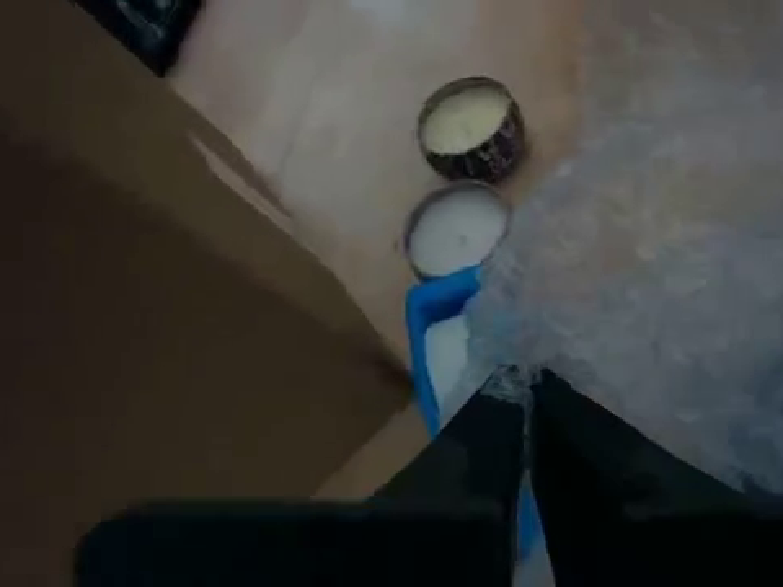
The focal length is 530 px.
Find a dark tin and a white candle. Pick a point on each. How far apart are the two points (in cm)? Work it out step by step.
Dark tin: at (472, 126), depth ≈ 30.2 cm
White candle: at (452, 229), depth ≈ 28.0 cm
Difference across the image ≈ 6.3 cm
Depth difference = 30.2 - 28.0 = 2.2 cm
Straight-line distance = √(difference across the image² + depth difference²) = √(6.3² + 2.2²) = 6.7 cm
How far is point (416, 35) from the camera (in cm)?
41.0
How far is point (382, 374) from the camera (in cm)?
24.8
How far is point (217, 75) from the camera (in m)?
0.49
